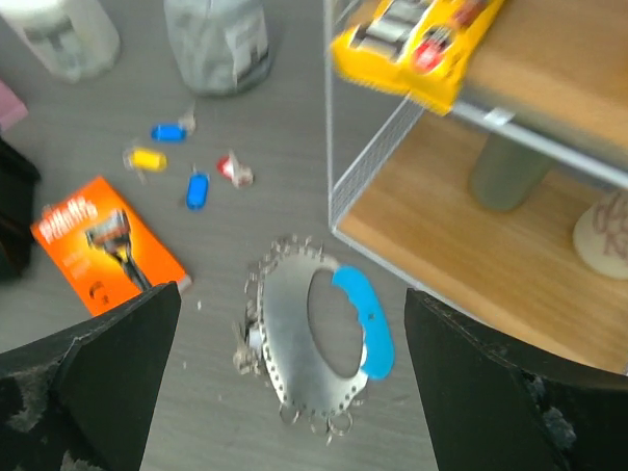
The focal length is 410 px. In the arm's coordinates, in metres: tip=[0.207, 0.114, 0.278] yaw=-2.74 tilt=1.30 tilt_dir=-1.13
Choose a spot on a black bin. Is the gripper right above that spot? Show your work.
Black bin: at (0, 179)
Going straight down, the gripper lands at: (331, 379)
Offset right in the image ≈ -0.351 m
Offset up in the image ≈ 0.204 m
Image right, in the arm's axes = (cos(yaw), sin(yaw)) = (cos(-2.74), sin(-2.74)) = (-0.920, -0.391)
Image up, in the arm's axes = (-sin(yaw), cos(yaw)) = (0.391, -0.920)
Move = offset right × image right + offset up × image up = -0.351 × (-0.920, -0.391) + 0.204 × (0.391, -0.920) = (0.403, -0.050) m
Target = tip + move = (0.207, 0.114) + (0.403, -0.050) = (0.610, 0.064) m
Length of the move = √(0.403² + (-0.050)²) = 0.406 m
Lined up (within 0.02 m)? 0.406 ≥ 0.02, so no
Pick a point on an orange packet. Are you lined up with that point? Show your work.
Orange packet: at (95, 238)
Going straight down, the gripper lands at: (331, 379)
Offset right in the image ≈ -0.254 m
Offset up in the image ≈ 0.148 m
Image right, in the arm's axes = (cos(yaw), sin(yaw)) = (cos(-2.74), sin(-2.74)) = (-0.920, -0.391)
Image up, in the arm's axes = (-sin(yaw), cos(yaw)) = (0.391, -0.920)
Move = offset right × image right + offset up × image up = -0.254 × (-0.920, -0.391) + 0.148 × (0.391, -0.920) = (0.292, -0.037) m
Target = tip + move = (0.207, 0.114) + (0.292, -0.037) = (0.499, 0.077) m
Length of the move = √(0.292² + (-0.037)²) = 0.294 m
Lined up (within 0.02 m)? 0.294 ≥ 0.02, so no
